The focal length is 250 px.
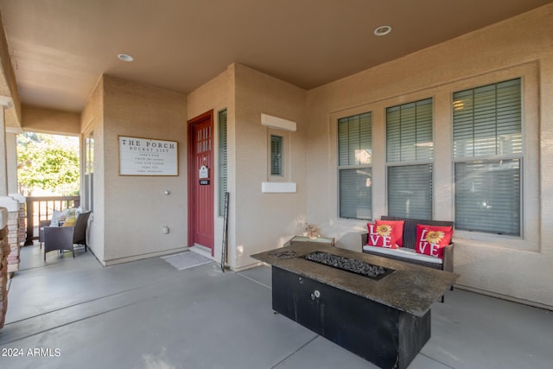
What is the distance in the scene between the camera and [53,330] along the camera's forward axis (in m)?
2.30

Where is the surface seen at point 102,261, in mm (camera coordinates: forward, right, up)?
(4145, -2865, -1265)

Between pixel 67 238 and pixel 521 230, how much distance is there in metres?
6.73

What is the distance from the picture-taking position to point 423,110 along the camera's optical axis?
3625mm

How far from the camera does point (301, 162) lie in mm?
4910

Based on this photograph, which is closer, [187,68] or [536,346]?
[536,346]

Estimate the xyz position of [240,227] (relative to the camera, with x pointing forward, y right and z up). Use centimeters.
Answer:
(391, -56, -67)

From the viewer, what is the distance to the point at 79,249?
5.17 metres

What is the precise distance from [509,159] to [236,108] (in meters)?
3.59

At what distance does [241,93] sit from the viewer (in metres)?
3.92

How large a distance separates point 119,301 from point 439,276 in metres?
3.26

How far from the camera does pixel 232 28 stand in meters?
2.95

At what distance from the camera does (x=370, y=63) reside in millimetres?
3887

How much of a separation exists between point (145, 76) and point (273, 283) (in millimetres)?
3927

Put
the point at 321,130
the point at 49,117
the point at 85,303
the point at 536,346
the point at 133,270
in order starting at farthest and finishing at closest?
the point at 49,117 > the point at 321,130 > the point at 133,270 > the point at 85,303 > the point at 536,346

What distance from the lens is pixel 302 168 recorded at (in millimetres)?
4926

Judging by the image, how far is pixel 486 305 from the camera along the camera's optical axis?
2732 millimetres

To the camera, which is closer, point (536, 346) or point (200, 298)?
point (536, 346)

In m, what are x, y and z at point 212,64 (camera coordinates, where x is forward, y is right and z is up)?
(3.84, -0.98, 1.83)

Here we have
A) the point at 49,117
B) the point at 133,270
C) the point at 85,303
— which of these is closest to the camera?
the point at 85,303

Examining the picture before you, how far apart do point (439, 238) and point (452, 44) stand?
250 centimetres

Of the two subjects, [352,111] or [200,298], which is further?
[352,111]

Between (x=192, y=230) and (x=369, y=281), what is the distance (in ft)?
13.0
